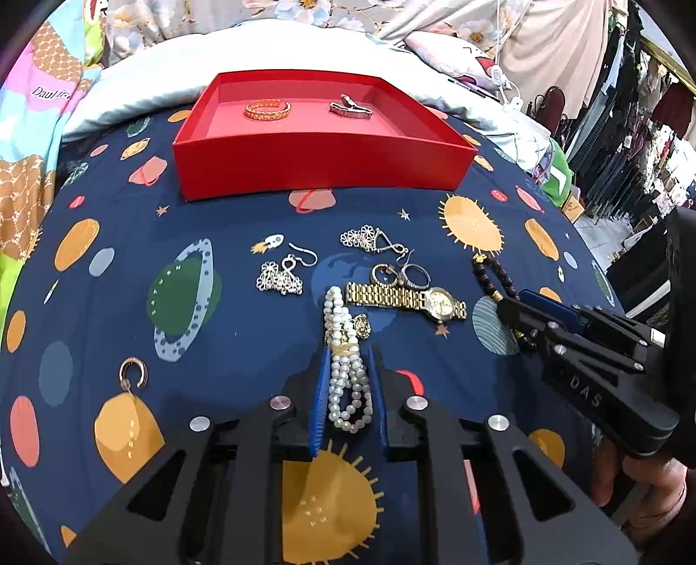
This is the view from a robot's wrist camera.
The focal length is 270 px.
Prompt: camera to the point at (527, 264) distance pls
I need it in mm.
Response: 205 mm

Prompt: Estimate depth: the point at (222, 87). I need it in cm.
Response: 26 cm

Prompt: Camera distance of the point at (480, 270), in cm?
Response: 18 cm

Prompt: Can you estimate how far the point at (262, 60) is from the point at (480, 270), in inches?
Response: 20 in

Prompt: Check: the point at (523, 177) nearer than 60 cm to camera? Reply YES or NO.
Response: YES

